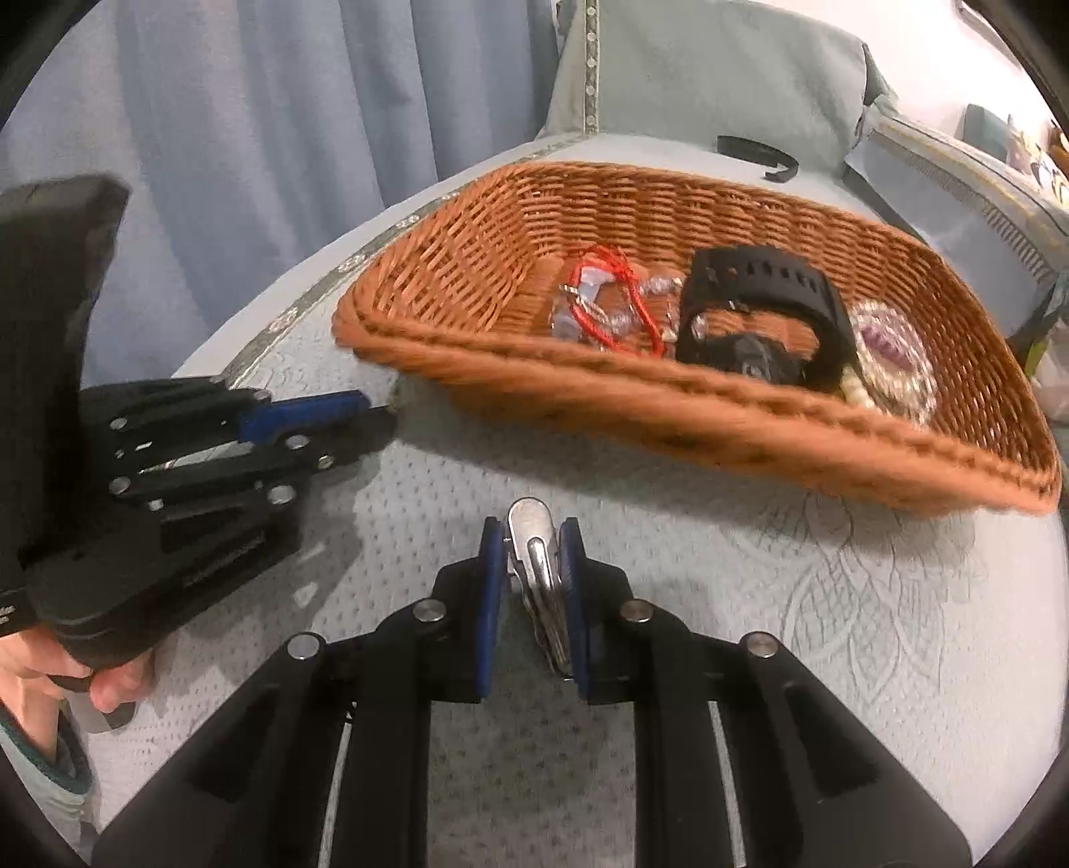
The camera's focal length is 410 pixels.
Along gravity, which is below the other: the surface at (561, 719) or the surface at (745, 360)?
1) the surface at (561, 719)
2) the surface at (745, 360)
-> 1)
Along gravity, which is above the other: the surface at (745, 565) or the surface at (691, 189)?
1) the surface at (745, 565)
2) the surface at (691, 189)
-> 2)
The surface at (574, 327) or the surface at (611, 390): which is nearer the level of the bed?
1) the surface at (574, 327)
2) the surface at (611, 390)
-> 1)
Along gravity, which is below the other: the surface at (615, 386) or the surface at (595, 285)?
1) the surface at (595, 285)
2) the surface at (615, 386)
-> 1)
